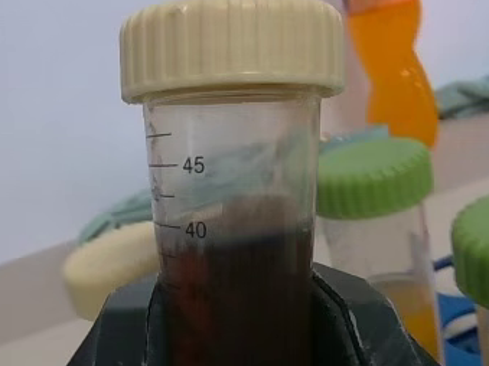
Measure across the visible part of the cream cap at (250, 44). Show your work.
Physical span ≈ 3.0 cm
Edge pixels: (120, 49), (340, 42)
Span in pixels = sqrt((340 - 120)^2 + (49 - 42)^2) = 220 px
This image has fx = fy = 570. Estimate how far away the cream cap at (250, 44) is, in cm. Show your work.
Distance from the camera = focal length * physical span / span in pixels = 570 * 3.0 / 220 = 7.8 cm
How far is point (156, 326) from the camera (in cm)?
8.0
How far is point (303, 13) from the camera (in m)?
0.072
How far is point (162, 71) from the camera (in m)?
0.074
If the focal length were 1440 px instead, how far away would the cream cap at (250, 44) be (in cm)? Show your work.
Distance from the camera = focal length * physical span / span in pixels = 1440 * 3.0 / 220 = 19.6 cm
